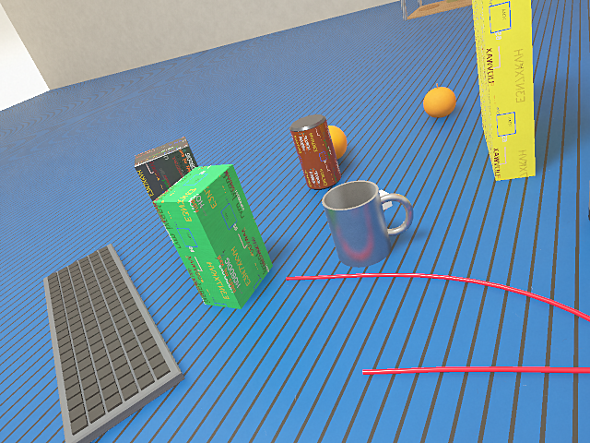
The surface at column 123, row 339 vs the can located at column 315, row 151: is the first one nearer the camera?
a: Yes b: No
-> a
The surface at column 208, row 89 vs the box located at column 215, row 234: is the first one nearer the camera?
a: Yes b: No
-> b
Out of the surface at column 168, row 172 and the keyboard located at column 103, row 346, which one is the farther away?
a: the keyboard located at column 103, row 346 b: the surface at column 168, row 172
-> b
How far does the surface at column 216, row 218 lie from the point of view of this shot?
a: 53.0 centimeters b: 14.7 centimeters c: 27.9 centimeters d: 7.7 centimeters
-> a
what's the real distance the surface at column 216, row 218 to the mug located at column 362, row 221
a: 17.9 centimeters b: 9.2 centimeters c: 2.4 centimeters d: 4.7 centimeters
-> a
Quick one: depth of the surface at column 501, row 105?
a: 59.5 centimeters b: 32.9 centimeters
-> a
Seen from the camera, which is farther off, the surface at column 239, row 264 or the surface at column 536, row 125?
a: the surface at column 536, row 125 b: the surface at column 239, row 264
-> a
